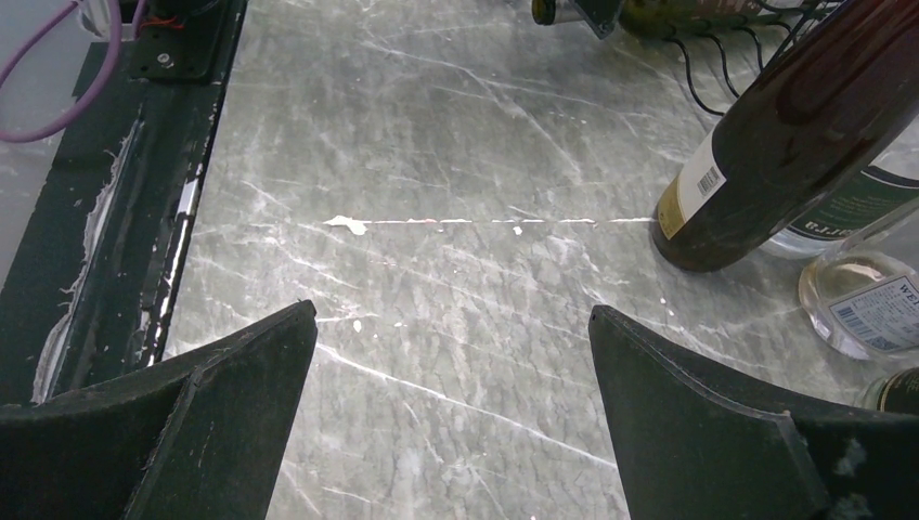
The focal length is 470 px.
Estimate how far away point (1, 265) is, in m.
0.34
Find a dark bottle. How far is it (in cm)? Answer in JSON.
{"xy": [825, 108], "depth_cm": 21.8}
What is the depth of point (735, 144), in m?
0.27
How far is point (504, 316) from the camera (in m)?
0.34
